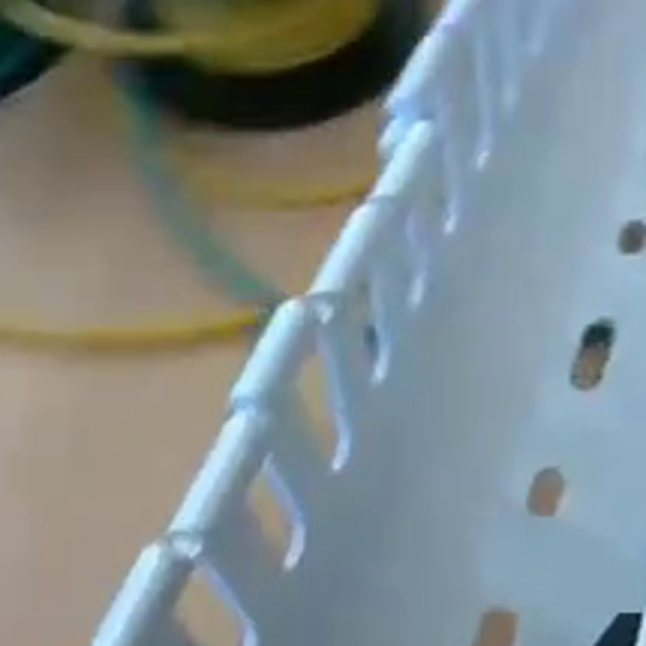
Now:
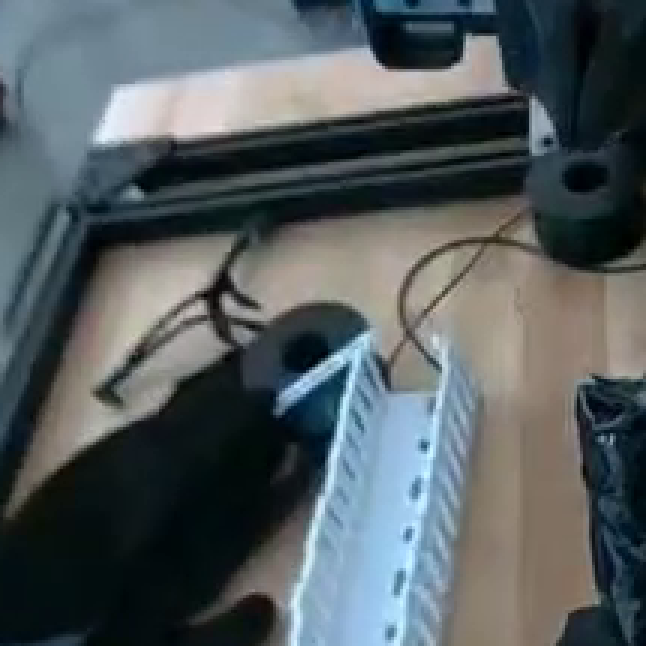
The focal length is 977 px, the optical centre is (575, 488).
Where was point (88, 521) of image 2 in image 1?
out of view
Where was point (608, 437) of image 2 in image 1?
moved
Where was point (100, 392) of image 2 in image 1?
out of view
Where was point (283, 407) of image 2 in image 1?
out of view
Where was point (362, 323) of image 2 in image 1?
out of view
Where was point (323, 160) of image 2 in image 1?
out of view
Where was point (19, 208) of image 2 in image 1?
out of view
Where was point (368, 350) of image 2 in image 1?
out of view
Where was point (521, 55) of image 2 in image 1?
moved
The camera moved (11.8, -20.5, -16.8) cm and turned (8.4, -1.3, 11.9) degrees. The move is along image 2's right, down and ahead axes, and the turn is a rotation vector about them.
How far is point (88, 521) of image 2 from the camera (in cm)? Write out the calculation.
In image 1: out of view, so can't triangulate
Depth ≈ 43.3 cm
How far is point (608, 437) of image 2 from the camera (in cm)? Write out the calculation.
In image 1: it moved, so can't triangulate
Depth ≈ 9.0 cm
